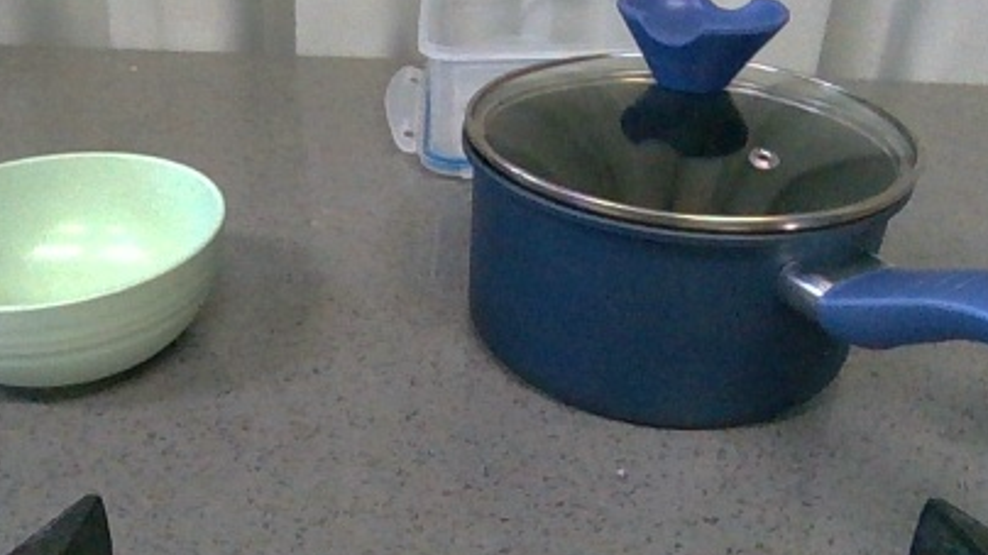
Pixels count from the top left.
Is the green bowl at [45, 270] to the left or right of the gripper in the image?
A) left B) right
A
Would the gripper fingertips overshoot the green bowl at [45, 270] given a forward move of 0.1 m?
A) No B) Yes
A
